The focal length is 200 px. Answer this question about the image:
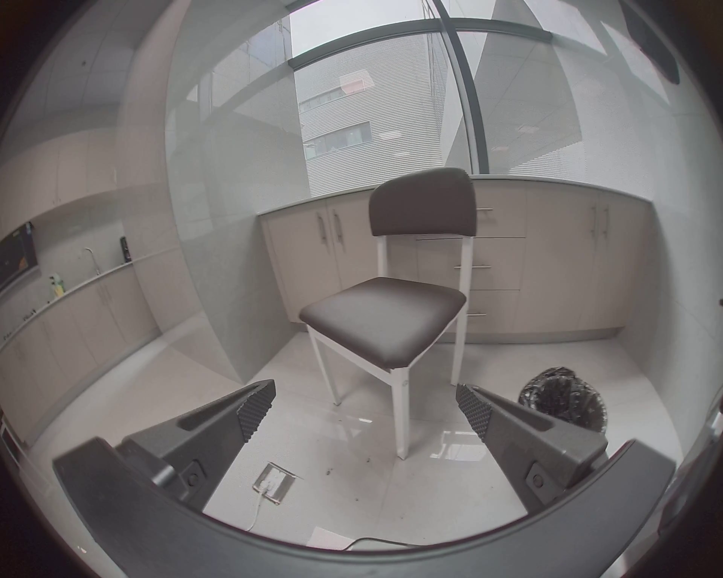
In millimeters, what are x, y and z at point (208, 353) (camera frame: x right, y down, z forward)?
(-809, 338, 831)

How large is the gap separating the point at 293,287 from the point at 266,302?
172 millimetres

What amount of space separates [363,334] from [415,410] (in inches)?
18.99

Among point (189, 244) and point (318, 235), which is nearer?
point (189, 244)

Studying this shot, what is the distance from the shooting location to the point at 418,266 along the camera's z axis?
31.81 inches

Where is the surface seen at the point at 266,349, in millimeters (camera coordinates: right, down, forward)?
(-537, 340, 996)

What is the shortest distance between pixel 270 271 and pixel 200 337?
51.9cm

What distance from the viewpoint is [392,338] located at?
1.250 ft

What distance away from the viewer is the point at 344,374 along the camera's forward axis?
0.88m

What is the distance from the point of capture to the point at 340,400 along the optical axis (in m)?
0.72

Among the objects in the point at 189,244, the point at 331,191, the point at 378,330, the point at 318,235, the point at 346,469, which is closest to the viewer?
the point at 378,330

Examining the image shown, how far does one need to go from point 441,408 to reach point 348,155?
1527 millimetres

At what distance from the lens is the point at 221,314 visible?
749 millimetres

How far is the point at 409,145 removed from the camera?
103.2 cm

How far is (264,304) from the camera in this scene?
997mm

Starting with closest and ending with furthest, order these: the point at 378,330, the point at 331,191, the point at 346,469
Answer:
the point at 378,330
the point at 346,469
the point at 331,191

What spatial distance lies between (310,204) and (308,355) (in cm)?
78.4

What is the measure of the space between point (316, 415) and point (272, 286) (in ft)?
2.36

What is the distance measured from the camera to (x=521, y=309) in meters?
0.72

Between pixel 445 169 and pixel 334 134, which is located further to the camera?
pixel 334 134

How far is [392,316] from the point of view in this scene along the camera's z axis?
0.46 metres

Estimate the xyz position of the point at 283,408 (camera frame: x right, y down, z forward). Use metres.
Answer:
(-0.337, 0.508, 0.717)

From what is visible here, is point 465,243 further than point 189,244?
No
